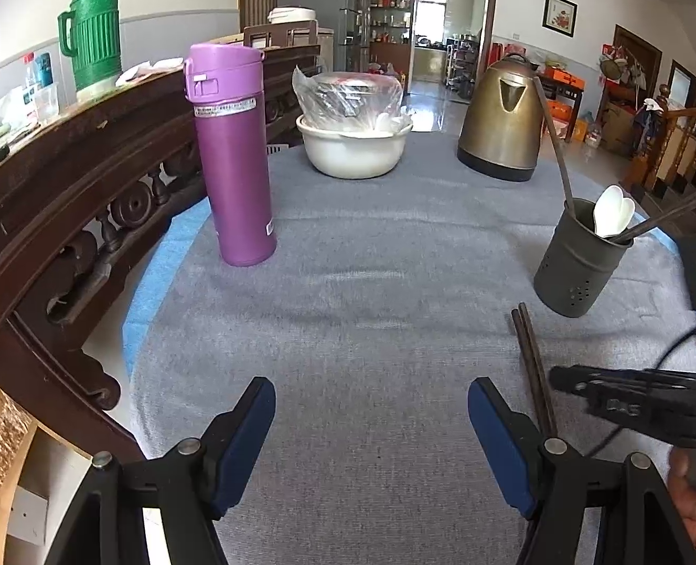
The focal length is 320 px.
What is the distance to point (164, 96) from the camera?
1.027 feet

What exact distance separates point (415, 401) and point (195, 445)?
178 millimetres

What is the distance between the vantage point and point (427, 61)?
3.835 m

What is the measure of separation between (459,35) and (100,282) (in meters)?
5.001

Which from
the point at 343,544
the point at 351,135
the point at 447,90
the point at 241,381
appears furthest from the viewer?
the point at 447,90

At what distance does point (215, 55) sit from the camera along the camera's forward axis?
0.183m

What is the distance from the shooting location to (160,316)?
0.901ft

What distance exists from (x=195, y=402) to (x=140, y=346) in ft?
0.287

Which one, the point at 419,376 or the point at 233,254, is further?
the point at 233,254

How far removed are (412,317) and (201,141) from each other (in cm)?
24.1

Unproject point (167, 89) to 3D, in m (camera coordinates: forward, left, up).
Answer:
(0.312, 0.235, 0.249)

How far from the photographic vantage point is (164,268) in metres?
0.323

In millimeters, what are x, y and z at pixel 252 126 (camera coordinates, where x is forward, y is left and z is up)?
(241, 82, 132)

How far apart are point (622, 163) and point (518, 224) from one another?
445.9 centimetres

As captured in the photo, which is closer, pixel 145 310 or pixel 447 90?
pixel 145 310

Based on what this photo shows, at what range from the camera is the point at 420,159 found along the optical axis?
54.8 cm

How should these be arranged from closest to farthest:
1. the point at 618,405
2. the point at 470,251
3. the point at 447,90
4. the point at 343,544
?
the point at 618,405 < the point at 343,544 < the point at 470,251 < the point at 447,90

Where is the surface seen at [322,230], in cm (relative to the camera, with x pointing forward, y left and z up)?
(37.4, 3.0, 6.1)

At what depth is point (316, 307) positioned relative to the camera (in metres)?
0.286

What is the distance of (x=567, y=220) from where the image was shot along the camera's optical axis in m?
0.240

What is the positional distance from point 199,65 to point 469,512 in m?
0.368

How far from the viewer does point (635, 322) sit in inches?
10.38

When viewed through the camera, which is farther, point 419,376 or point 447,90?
point 447,90
